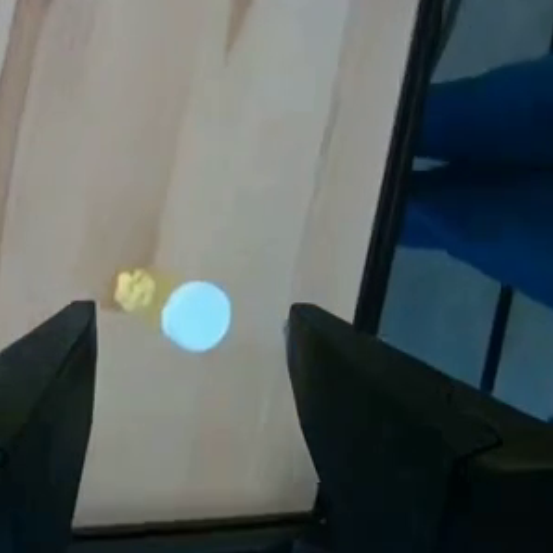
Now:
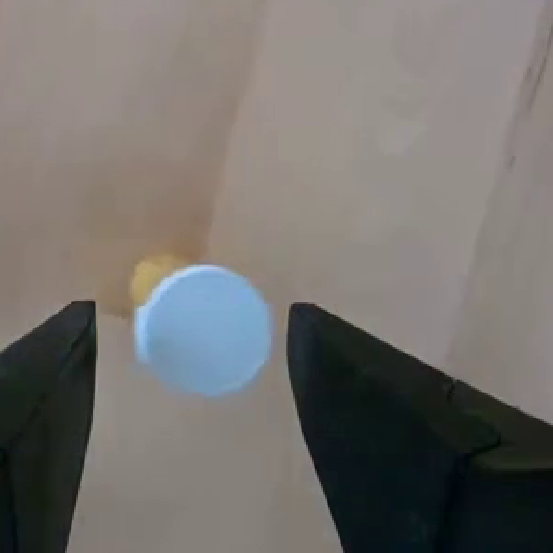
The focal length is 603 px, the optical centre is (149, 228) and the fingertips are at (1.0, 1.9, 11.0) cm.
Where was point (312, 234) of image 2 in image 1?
[217, 246]
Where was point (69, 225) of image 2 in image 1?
[75, 254]
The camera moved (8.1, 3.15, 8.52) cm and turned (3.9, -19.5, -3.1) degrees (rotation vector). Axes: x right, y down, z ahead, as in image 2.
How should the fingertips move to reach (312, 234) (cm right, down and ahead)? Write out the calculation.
Match in image 1: (217, 246)
Lens distortion: small
Without the rotation = (217, 246) rotated by (-3.9, 19.5, 3.1) degrees = (441, 302)
Parallax in x = 441 - 312 = 129 px
Pixels from centre = 441 - 149 = 292 px
Depth = (focal length · move right - pixels from centre · move ahead) / parallax = (603 · 8.1 - 292 · 8.52) / 129 = (4884.3 - 2487.84) / 129 = 2396.46 / 129 = 18.6 cm
Right of the camera = (x - centre x) · depth / focal length = (312 - 149) · 18.6 / 603 = 5.0 cm
Down from the camera = (y - centre y) · depth / focal length = (234 - 228) · 18.6 / 603 = 0.2 cm
Offset = (right, down, depth) - fingertips = (5.0, 0.2, 18.6) - (1.0, 1.9, 11.0) = (4.0, -1.7, 7.6) cm
Between the fingers? no
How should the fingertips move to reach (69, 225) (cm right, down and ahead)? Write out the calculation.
Match in image 1: (75, 254)
Lens distortion: small
Without the rotation = (75, 254) rotated by (-3.9, 19.5, 3.1) degrees = (280, 298)
Parallax in x = 280 - 69 = 211 px
Pixels from centre = 280 - 149 = 131 px
Depth = (focal length · move right - pixels from centre · move ahead) / parallax = (603 · 8.1 - 131 · 8.52) / 211 = (4884.3 - 1116.12) / 211 = 3768.18 / 211 = 17.9 cm
Right of the camera = (x - centre x) · depth / focal length = (69 - 149) · 17.9 / 603 = -2.4 cm
Down from the camera = (y - centre y) · depth / focal length = (225 - 228) · 17.9 / 603 = -0.1 cm
Offset = (right, down, depth) - fingertips = (-2.4, -0.1, 17.9) - (1.0, 1.9, 11.0) = (-3.4, -2.0, 6.9) cm
Between the fingers? no
